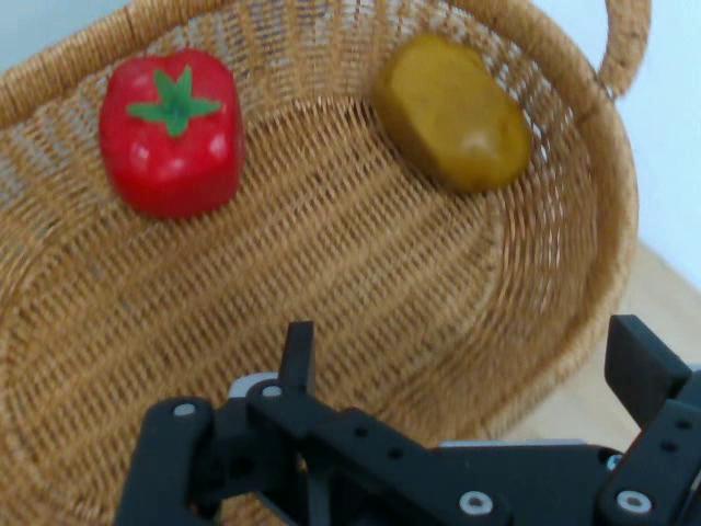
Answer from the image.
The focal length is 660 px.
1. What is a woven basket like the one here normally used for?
It is normally used for holding, storing or carrying things such as fruit and vegetables.
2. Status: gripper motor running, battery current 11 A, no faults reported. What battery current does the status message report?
The status message reports a battery current of 11 A.
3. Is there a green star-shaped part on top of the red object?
Yes, the red object has a green star-shaped part on top.
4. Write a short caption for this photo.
A robot gripper hovers over a woven basket holding a red tomato-like item and a brownish-yellow potato-like item.
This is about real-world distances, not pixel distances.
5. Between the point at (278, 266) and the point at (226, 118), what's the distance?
3.2 inches.
